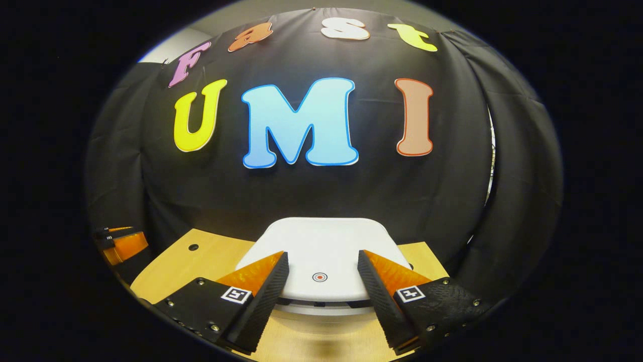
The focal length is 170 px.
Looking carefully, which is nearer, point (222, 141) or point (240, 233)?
point (222, 141)

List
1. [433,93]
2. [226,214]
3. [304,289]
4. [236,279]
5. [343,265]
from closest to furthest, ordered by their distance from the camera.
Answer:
1. [236,279]
2. [304,289]
3. [343,265]
4. [433,93]
5. [226,214]

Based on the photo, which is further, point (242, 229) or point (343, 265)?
point (242, 229)

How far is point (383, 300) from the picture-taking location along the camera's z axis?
0.211ft

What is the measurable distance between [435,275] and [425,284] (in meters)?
0.530

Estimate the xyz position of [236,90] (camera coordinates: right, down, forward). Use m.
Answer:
(-0.289, -0.365, 0.396)

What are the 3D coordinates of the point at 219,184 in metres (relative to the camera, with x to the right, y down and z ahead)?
(-0.379, -0.004, 0.505)

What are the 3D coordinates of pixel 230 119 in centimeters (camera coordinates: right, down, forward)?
(-30.5, -24.7, 42.8)

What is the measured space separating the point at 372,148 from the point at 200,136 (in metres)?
0.590

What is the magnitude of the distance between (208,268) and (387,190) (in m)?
0.713

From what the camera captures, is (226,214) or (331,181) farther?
(226,214)

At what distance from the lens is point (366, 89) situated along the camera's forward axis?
383 mm

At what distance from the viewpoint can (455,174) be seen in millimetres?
441

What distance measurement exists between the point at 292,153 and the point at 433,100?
0.522m

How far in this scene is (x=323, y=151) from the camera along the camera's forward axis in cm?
43.4

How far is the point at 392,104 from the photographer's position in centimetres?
39.4

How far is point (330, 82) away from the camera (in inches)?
14.74

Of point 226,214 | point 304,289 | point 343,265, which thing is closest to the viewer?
point 304,289

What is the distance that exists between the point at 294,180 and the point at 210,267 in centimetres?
49.1

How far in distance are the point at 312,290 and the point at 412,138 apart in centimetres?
50.5

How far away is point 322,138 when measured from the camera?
0.423 m

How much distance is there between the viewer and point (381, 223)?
53.6 cm

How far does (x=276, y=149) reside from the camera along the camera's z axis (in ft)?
1.465
